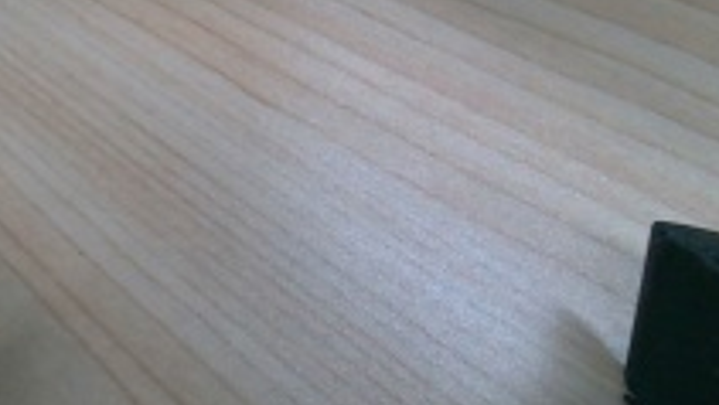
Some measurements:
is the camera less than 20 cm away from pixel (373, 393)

Yes

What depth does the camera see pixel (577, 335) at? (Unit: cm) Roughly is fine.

Pixel (577, 335) sits about 11 cm away.

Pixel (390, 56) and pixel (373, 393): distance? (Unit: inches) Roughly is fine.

It's about 2 in.

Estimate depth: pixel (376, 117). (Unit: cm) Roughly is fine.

Roughly 12 cm.

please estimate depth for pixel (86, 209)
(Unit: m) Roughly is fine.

It's 0.11 m away.

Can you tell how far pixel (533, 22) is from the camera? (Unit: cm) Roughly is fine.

Depth: 14 cm.

